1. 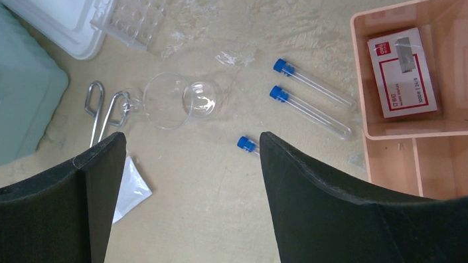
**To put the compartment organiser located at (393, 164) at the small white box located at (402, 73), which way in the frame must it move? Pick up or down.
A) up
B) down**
A

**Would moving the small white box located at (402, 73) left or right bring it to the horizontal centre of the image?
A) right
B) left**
B

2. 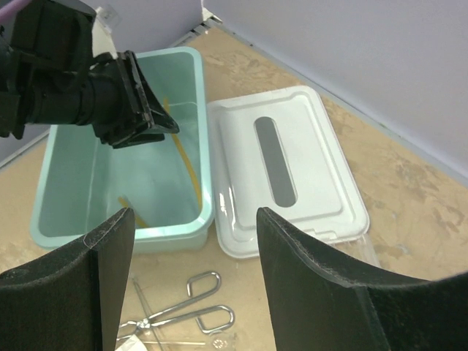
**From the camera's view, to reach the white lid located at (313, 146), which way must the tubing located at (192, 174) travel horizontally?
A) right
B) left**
A

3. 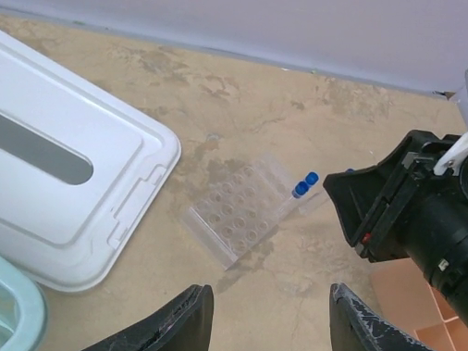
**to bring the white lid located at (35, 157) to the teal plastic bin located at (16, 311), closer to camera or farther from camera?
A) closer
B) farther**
A

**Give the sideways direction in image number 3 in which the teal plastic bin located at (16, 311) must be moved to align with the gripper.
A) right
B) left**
A

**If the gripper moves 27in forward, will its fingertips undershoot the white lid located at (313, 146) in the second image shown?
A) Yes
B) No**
B

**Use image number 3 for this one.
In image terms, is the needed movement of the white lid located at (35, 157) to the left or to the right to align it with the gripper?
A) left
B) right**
B

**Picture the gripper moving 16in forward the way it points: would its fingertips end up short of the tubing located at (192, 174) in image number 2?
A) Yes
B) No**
B

